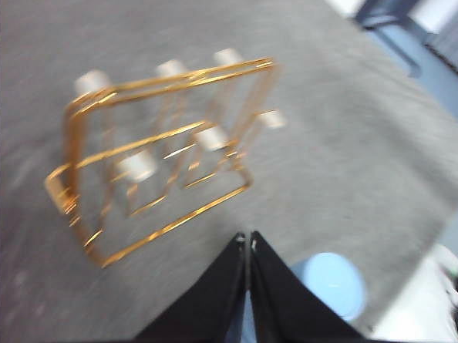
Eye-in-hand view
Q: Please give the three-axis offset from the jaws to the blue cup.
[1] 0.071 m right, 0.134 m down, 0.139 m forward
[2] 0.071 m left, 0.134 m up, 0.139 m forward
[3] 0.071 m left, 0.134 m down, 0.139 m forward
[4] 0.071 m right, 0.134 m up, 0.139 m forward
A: 1
